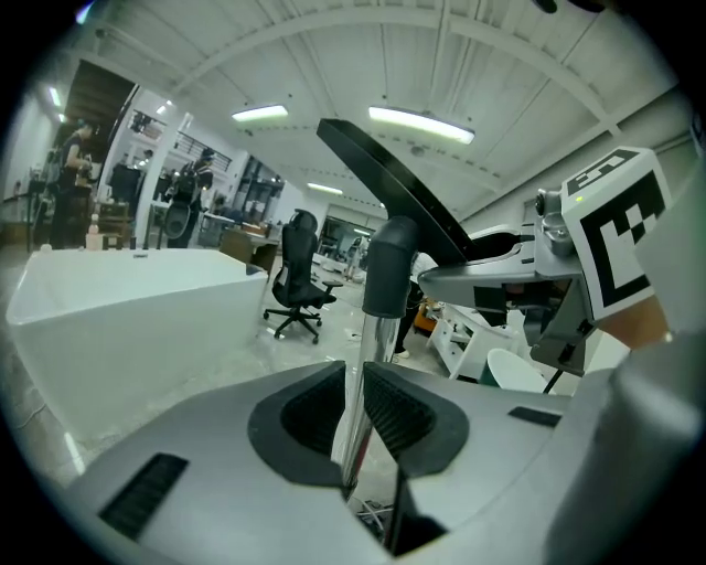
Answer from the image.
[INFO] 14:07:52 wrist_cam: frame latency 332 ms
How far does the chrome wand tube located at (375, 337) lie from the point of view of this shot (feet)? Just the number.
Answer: 0.5
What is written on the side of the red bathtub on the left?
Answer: The bathtub on the left is white, not red, and no writing can be seen on its side.
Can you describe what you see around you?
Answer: I see a gripper holding a shiny metal tube with a dark fitting and a long flat black part at its top. Behind it are a white tub, a black swivel chair and some people in a bright room with a curved white ceiling and long lights. A block with a black and white marker pattern is on the right.
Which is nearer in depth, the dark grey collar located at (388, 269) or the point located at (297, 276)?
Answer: dark grey collar
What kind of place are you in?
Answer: A large indoor workshop or showroom
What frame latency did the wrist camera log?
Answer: The wrist camera logged a frame latency of 332 ms.
